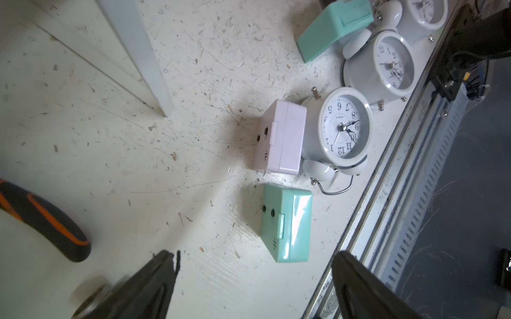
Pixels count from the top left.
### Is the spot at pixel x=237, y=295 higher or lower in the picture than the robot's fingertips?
The spot at pixel x=237, y=295 is lower in the picture.

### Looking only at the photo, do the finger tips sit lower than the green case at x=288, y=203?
Yes.

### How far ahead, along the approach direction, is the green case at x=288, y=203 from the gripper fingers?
6.0 centimetres in the pointing direction.

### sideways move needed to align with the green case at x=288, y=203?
Something like 2.9 centimetres to the right.

